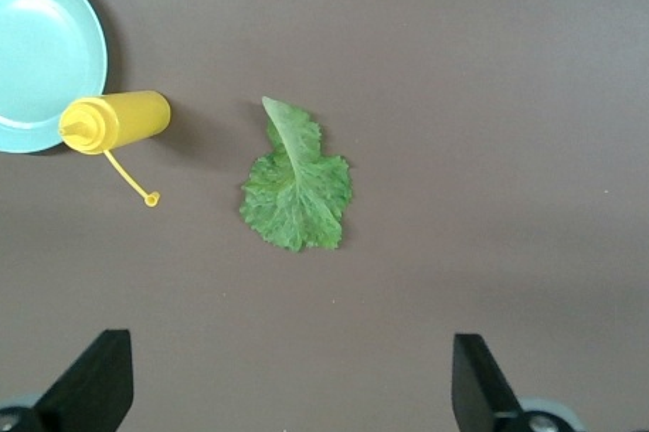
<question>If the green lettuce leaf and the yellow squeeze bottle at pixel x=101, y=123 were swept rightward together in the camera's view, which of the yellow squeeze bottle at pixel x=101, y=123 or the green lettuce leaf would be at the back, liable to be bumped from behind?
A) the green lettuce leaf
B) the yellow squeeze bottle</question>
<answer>B)</answer>
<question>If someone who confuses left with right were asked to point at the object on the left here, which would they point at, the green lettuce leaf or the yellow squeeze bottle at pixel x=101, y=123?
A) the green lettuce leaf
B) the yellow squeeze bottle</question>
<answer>A)</answer>
